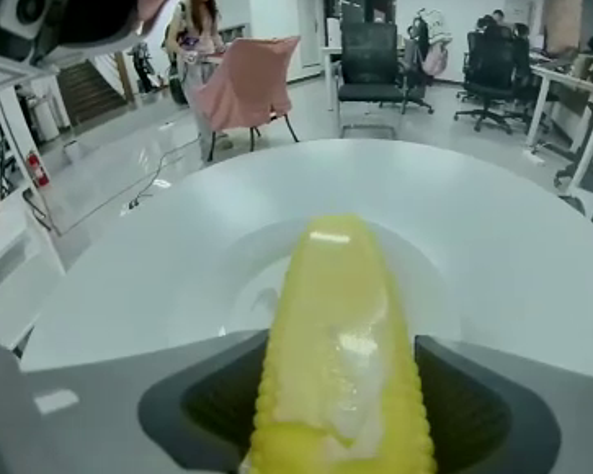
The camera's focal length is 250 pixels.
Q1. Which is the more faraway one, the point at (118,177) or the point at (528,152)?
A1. the point at (118,177)

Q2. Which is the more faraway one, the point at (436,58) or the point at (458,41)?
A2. the point at (458,41)

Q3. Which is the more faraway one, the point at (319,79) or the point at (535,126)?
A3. the point at (319,79)

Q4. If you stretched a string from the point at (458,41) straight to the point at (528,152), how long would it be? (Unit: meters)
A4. 3.51 metres

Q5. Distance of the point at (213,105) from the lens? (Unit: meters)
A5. 1.53 metres

